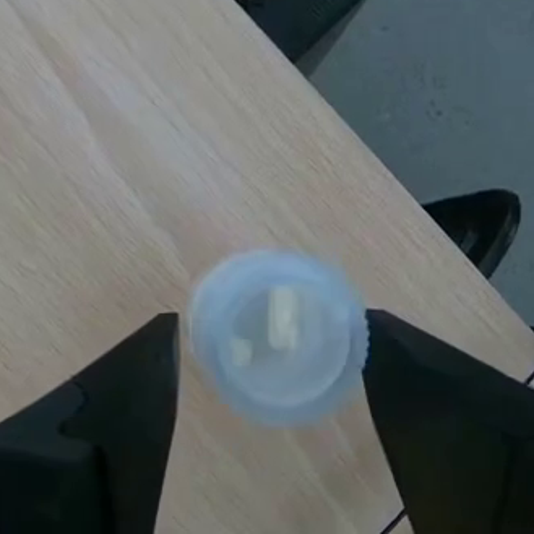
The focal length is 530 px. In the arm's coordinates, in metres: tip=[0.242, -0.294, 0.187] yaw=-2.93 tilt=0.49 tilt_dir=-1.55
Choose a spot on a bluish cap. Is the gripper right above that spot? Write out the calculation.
Bluish cap: at (276, 336)
Where the gripper would land: (272, 336)
Offset right in the image ≈ -0.002 m
Offset up in the image ≈ 0.000 m
Image right, in the arm's axes = (cos(yaw), sin(yaw)) = (cos(-2.93), sin(-2.93)) = (-0.978, -0.210)
Image up, in the arm's axes = (-sin(yaw), cos(yaw)) = (0.210, -0.978)
Move = offset right × image right + offset up × image up = -0.002 × (-0.978, -0.210) + 0.000 × (0.210, -0.978) = (0.002, 0.000) m
New position = tip + move = (0.242, -0.294) + (0.002, 0.000) = (0.244, -0.294) m
Length of the move = √(0.002² + 0.000²) = 0.002 m
Lined up (within 0.02 m)? 0.002 < 0.02, so yes
